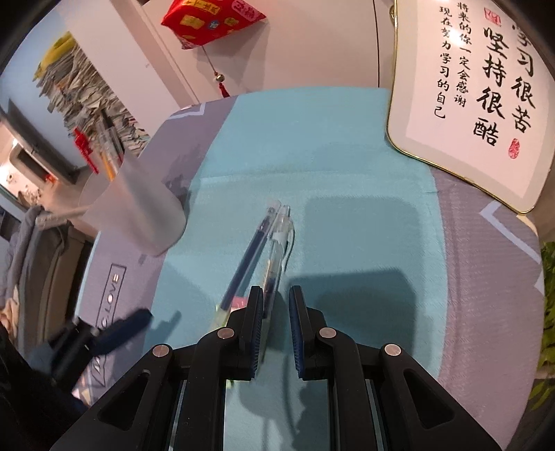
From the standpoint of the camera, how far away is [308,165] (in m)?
0.20

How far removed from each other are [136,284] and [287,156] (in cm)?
21.2

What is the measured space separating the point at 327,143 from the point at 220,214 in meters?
0.13

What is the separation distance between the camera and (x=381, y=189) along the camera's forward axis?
0.545ft

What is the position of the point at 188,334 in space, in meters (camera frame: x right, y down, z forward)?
(-0.074, 0.083, 0.157)

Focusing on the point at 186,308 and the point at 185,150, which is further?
the point at 185,150

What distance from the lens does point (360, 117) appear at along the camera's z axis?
208mm

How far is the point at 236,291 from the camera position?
0.519 ft

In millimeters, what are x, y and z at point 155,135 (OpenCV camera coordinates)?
(-229, -194, 327)

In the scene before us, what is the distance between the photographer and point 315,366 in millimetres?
66

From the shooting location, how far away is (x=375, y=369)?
2.48 inches

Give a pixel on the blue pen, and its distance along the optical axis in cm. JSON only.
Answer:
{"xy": [242, 264], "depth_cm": 16.7}

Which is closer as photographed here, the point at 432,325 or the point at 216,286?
the point at 432,325

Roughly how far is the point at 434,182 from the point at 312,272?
142mm

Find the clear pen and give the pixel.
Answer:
(277, 249)

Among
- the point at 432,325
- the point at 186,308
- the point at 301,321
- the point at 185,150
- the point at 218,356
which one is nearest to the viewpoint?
the point at 218,356

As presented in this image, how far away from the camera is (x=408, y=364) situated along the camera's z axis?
0.06 meters

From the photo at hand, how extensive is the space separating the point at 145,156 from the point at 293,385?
0.38 meters

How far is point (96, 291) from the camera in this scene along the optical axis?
0.21 metres
